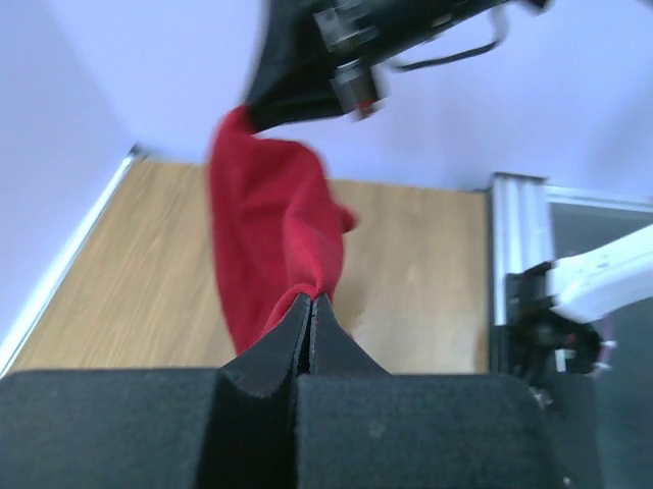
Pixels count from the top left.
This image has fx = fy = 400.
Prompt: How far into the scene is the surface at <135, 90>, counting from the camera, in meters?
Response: 0.718 m

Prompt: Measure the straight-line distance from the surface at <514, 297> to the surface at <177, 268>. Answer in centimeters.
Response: 53.0 cm

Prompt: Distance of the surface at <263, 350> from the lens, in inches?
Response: 3.5 in

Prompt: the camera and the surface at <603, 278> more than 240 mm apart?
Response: yes

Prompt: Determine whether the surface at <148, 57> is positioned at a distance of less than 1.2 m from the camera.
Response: yes

